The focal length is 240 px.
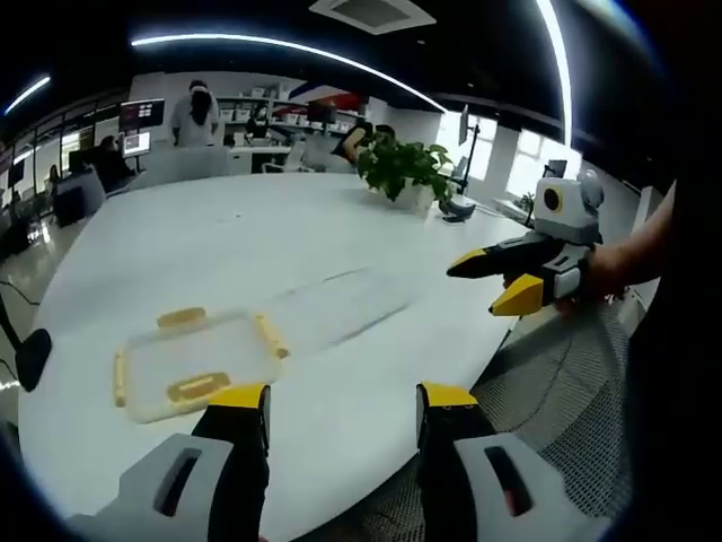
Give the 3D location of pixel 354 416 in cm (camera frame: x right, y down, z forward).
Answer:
(0.2, 13.1, 19.3)

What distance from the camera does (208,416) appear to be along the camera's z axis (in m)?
0.066

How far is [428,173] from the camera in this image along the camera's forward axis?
2.476 feet

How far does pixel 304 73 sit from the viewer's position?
13.244 feet

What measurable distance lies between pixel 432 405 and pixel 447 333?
0.849 ft

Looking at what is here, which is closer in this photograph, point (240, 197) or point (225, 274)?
point (225, 274)

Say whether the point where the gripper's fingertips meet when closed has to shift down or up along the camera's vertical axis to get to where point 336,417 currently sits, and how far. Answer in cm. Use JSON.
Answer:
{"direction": "down", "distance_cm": 8.0}

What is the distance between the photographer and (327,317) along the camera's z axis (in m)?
0.303

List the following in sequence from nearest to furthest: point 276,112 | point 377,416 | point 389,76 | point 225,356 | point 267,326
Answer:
1. point 377,416
2. point 225,356
3. point 267,326
4. point 389,76
5. point 276,112

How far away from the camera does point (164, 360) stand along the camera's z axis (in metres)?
0.183

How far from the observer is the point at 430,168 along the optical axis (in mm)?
745

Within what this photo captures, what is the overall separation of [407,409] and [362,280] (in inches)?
8.96

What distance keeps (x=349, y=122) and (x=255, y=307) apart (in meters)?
6.387

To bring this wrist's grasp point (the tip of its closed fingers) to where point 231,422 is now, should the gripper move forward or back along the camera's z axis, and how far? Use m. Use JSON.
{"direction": "back", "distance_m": 0.058}

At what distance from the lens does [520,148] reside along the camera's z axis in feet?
12.890

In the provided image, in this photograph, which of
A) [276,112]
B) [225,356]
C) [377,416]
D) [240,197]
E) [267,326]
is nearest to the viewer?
[377,416]

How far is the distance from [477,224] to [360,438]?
1.031m

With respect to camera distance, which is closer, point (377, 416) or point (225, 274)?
point (377, 416)

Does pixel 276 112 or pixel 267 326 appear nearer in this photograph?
pixel 267 326

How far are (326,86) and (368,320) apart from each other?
6386 millimetres

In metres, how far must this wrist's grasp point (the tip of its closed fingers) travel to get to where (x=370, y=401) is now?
0.115

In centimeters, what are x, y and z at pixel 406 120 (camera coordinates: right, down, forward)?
(151.0, -430.4, 560.1)

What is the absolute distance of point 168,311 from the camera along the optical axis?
0.242m

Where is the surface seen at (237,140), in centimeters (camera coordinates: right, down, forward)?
(-254.1, -292.3, 422.3)

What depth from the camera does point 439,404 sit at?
8.0cm

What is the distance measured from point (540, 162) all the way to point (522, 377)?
591.2 cm

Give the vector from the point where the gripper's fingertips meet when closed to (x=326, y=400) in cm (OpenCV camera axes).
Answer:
(-2.2, 6.9, 7.8)
